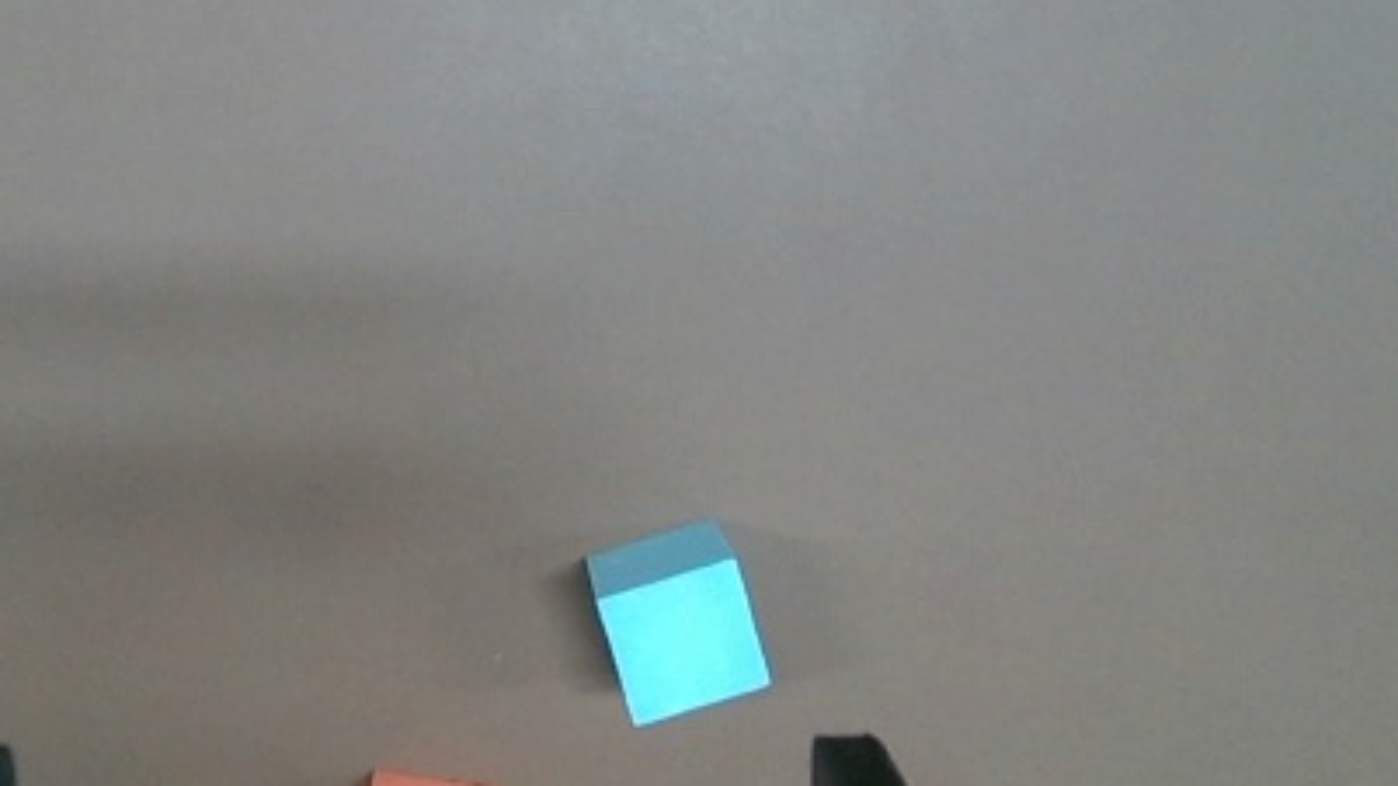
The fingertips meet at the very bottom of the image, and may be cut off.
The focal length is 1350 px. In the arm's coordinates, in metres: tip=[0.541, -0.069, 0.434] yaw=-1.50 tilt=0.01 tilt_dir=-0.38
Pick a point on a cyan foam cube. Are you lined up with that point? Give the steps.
Cyan foam cube: at (676, 606)
Going straight down, the gripper lands at: (469, 299)
Gap right in the picture ~ 0.085 m
Gap up in the picture ~ -0.122 m
Picture right, in the arm's axes = (cos(yaw), sin(yaw)) = (cos(-1.50), sin(-1.50)) = (0.071, -0.997)
Picture up, in the arm's axes = (-sin(yaw), cos(yaw)) = (0.997, 0.071)
Move = gap right * picture right + gap up * picture up = 0.085 * (0.071, -0.997) + (-0.122) * (0.997, 0.071) = (-0.116, -0.093) m
New position = tip + move = (0.541, -0.069) + (-0.116, -0.093) = (0.425, -0.162) m
Length of the move = sqrt((-0.116)**2 + (-0.093)**2) = 0.149 m
Lined up (within 0.02 m)? 0.149 >= 0.02, so no
